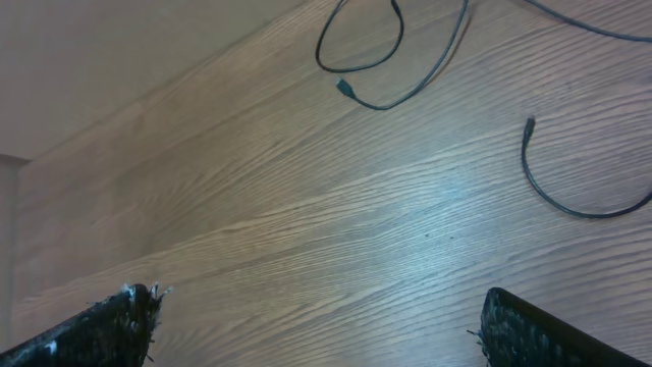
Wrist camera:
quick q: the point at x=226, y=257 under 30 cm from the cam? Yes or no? No.
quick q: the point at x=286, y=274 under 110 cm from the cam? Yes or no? Yes.
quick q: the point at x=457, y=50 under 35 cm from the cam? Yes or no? No.
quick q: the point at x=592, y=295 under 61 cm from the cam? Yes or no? Yes.
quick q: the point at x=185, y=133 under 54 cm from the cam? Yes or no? No.
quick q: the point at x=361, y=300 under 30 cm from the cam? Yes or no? No.
